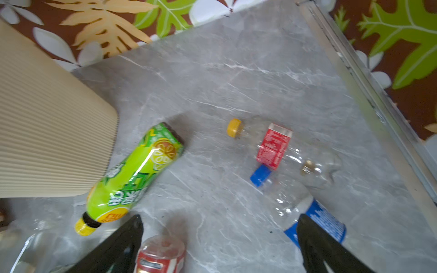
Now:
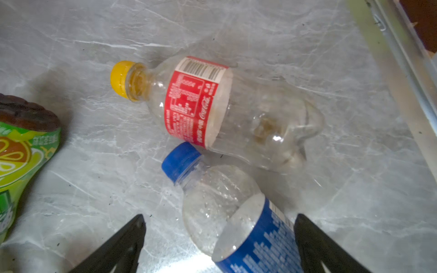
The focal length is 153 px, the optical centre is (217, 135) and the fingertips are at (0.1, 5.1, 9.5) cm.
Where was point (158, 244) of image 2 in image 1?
[230, 229]
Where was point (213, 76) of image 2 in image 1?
[287, 133]
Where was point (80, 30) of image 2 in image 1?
[200, 97]
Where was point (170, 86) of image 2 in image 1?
[266, 135]
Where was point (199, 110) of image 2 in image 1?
[280, 148]
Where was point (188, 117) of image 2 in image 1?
[273, 150]
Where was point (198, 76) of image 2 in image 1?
[280, 133]
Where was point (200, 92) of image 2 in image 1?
[281, 140]
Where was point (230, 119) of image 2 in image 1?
[290, 156]
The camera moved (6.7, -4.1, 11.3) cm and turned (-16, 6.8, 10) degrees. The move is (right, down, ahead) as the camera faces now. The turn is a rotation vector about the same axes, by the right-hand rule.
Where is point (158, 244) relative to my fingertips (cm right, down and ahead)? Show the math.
In image 1: (230, 229)
Lens distortion: small
Without the rotation = (230, 229) rotated by (16, -6.8, -10) degrees = (222, 176)
Shift in y = 176 − 244 = -68 px
Pixels from centre = 176 − 135 = 41 px
Depth = (focal length × move down − pixels from centre × move ahead) / shift = (153 × (-4.1) − 41 × 11.3) / (-68) = (-627.3 − 463.3) / (-68) = -1090.6 / (-68) = 16.0 cm
Right of the camera ≈ -6.2 cm
Down from the camera ≈ 10.6 cm
Offset = (right, down, depth) − fingertips = (-6.2, 10.6, 16.0) − (0.1, 5.1, 9.5) = (-6.3, 5.5, 6.5) cm
Is that point where the fingertips would close? no
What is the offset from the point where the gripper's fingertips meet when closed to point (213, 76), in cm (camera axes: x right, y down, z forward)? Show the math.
In image 1: (287, 133)
Lens distortion: small
Without the rotation = (287, 133) rotated by (16, -6.8, -10) degrees = (264, 79)
Shift in x = 264 − 213 = 51 px
Pixels from centre = 264 − 217 = 47 px
Depth = (focal length × move right − pixels from centre × move ahead) / shift = (153 × 6.7 − 47 × 11.3) / 51 = (1025.1 − 531.1) / 51 = 494 / 51 = 9.7 cm
Right of the camera ≈ -0.3 cm
Down from the camera ≈ -3.6 cm
Offset = (right, down, depth) − fingertips = (-0.3, -3.6, 9.7) − (0.1, 5.1, 9.5) = (-0.4, -8.7, 0.2) cm
Is that point where the fingertips would close? no
